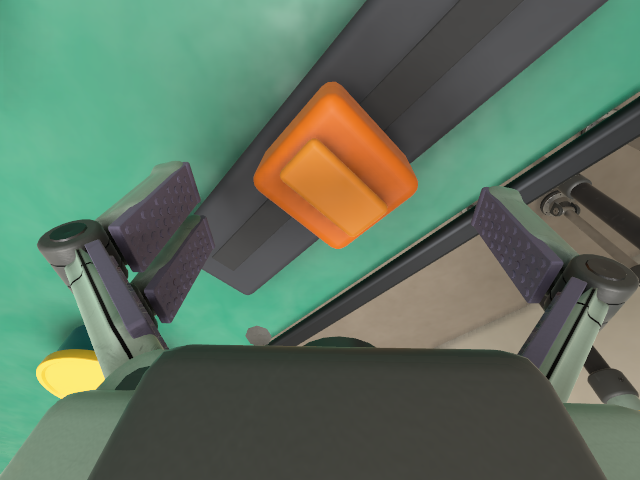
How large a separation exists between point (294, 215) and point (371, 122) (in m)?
0.051

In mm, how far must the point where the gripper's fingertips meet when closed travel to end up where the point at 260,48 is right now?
88

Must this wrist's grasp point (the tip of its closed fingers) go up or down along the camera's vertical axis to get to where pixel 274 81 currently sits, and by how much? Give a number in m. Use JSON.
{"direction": "up", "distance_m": 0.068}

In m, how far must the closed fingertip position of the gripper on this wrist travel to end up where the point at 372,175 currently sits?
0.022

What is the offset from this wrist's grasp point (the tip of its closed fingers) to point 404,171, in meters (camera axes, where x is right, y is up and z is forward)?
(0.027, 0.013, -0.011)

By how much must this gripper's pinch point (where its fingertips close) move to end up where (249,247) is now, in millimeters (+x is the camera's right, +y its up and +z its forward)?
(-54, -20, 63)

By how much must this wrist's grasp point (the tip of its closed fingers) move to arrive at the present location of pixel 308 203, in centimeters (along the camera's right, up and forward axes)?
(-1.2, 0.1, -0.3)

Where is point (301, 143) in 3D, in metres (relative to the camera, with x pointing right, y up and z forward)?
(-0.007, 0.037, 0.113)

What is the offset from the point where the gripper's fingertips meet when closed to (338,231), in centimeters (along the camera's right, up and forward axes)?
(0.1, -1.1, 0.5)

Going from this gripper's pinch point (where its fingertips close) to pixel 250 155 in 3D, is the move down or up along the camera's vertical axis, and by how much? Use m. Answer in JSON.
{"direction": "up", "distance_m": 0.030}

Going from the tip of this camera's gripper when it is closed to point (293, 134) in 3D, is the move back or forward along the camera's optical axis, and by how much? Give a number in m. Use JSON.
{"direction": "back", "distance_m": 0.018}

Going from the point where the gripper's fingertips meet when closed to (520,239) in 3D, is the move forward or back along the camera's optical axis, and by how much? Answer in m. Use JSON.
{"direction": "back", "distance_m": 0.033}

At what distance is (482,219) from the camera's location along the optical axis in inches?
4.85

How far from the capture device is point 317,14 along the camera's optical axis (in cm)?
13.7

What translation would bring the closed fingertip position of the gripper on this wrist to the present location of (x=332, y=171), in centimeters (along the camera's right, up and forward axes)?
(-0.3, 1.1, -1.9)

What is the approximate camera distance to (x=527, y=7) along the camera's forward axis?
11.7 cm

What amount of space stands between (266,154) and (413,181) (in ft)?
0.215

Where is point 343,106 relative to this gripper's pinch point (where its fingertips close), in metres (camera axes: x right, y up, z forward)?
(0.001, 0.033, -0.025)

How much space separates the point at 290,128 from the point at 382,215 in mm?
53

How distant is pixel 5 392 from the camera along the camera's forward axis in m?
0.390
